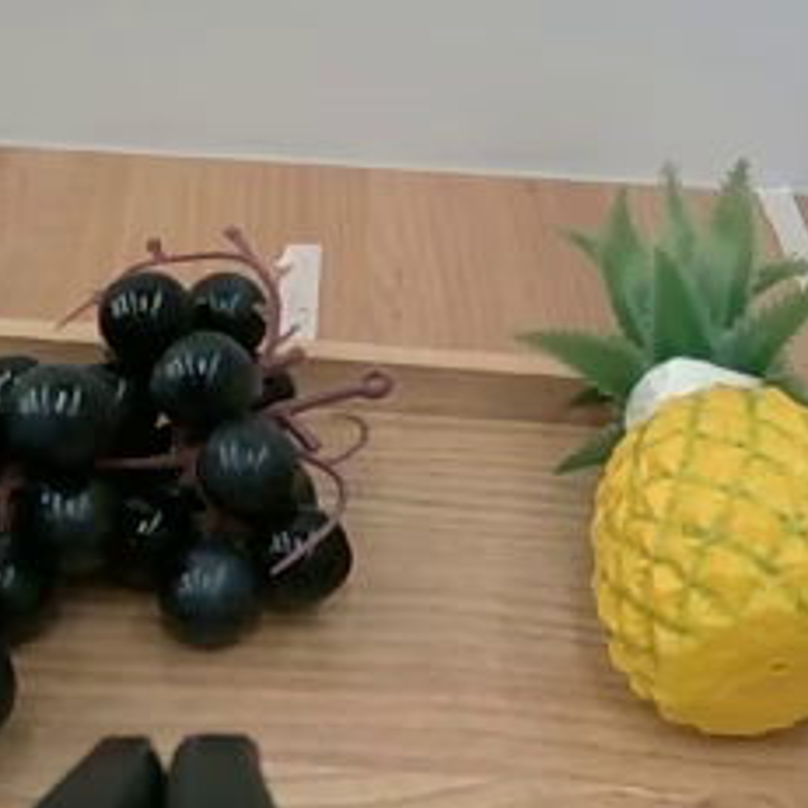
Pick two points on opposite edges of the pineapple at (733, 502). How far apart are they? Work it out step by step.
Physical size ≈ 10.4 cm
Edge pixels: (654, 239), (798, 718)
Size in pixels = √((798 − 654)² + (718 − 239)²) = 500 px
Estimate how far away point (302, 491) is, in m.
0.278
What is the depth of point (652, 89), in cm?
46.0
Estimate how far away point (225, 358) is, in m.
0.279
